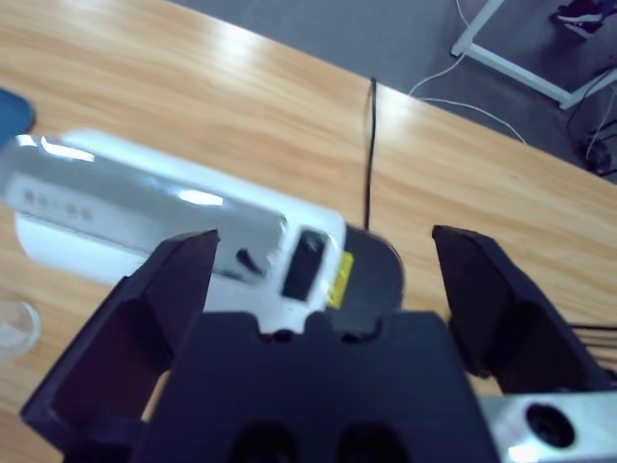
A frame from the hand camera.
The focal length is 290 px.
What is the distance between point 196,304 and the coffee machine at 174,211, measured point to point?
Around 3.7 inches.

which of the coffee machine at 174,211 and point 196,304 does the camera see from farther away
The coffee machine at 174,211.

Of the two, point 423,91 and point 147,238, which is closest to the camera?
Point 147,238.

What depth would a depth sensor at the camera report for point 213,290?
Around 6.9 inches.

what is distance of point 474,81 to the camera
Around 60.2 inches.

distance from camera to point 523,73?
Around 60.9 inches.

the depth at point 247,228?
Around 7.0 inches.

distance from point 247,228 to point 474,81?
Around 72.3 inches.

